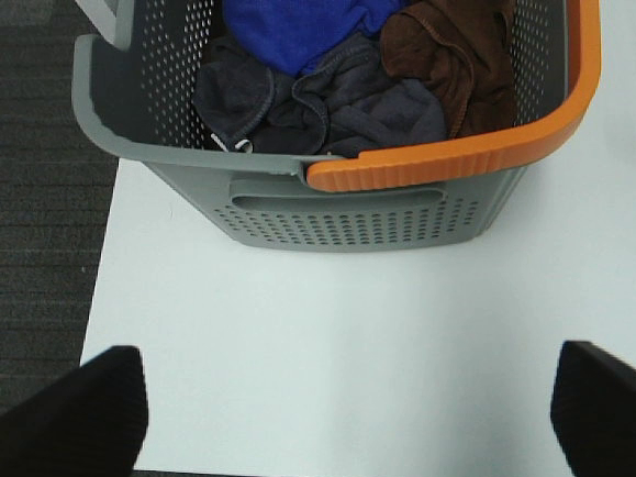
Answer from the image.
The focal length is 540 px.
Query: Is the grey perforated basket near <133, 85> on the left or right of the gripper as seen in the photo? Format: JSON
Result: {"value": "left"}
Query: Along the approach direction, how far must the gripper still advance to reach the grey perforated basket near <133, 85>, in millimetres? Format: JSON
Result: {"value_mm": 238}
